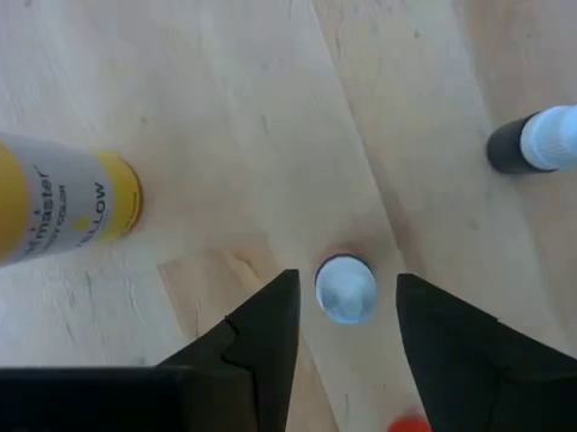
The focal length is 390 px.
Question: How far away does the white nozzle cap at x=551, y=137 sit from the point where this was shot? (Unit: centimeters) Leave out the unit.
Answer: 10.0

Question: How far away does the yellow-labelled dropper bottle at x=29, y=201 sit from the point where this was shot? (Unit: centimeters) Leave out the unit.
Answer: 9.1

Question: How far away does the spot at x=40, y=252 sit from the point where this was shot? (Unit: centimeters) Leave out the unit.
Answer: 10.5

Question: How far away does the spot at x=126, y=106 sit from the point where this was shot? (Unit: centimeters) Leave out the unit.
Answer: 14.7

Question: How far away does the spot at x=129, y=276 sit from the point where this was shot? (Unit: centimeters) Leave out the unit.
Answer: 15.0

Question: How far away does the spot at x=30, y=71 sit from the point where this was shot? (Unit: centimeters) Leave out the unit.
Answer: 15.0

